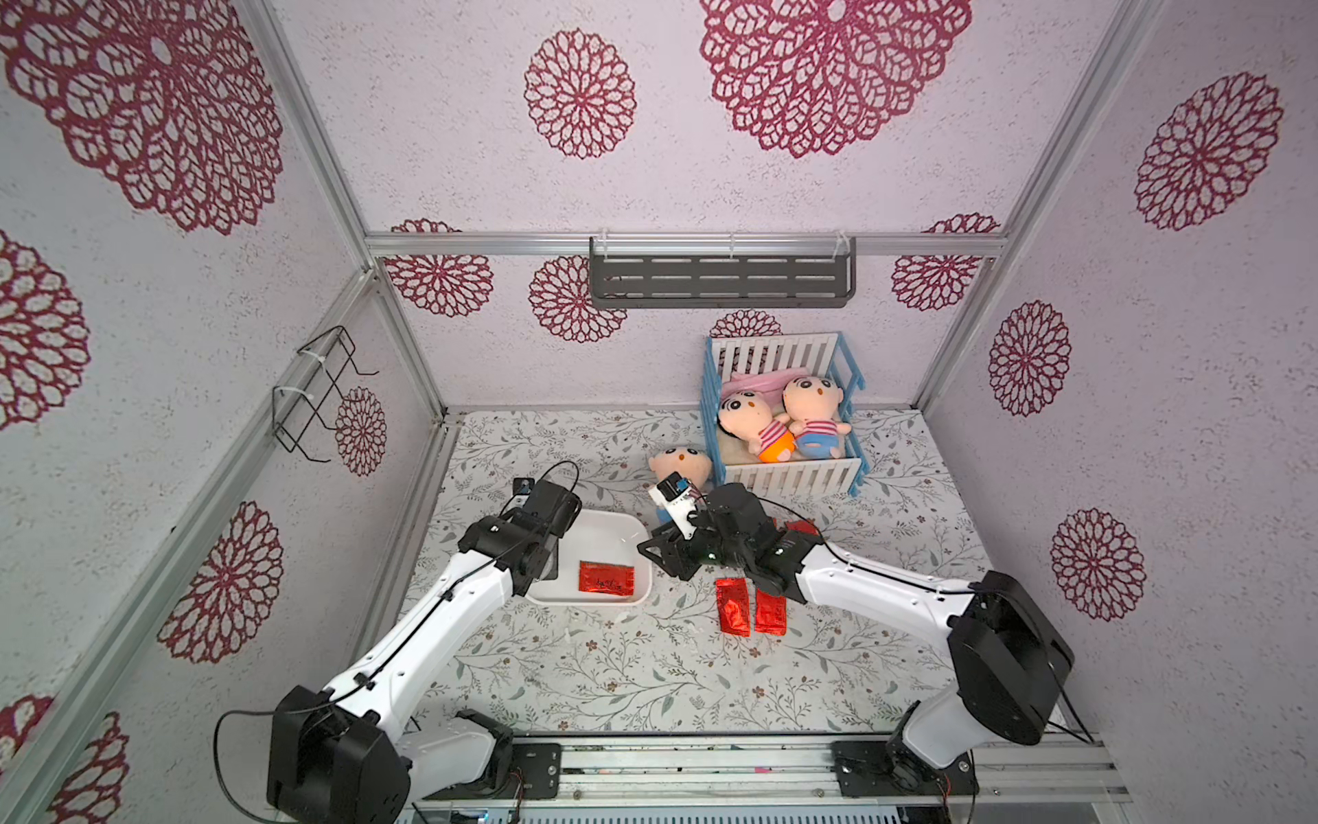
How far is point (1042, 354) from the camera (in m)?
0.90
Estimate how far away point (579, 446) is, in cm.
117.2
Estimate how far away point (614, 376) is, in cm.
121.5
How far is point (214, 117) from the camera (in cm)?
64.7
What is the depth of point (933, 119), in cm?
81.8
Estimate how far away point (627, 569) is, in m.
0.95
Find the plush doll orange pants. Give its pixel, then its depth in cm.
(744, 415), 104.5 cm
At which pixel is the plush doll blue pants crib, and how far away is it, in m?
(815, 401), 1.027 m
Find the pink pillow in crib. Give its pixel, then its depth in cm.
(769, 384), 113.6 cm
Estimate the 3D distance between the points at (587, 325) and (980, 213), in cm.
78.2
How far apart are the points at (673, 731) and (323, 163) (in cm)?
106.4
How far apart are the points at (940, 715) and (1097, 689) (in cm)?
42.1
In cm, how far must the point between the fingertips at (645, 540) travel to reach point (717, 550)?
14.6
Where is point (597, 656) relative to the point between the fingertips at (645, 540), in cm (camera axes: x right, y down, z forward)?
-8.3, 20.6, 5.0
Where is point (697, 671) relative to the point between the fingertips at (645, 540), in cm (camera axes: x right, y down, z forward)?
8.5, 22.2, 2.9
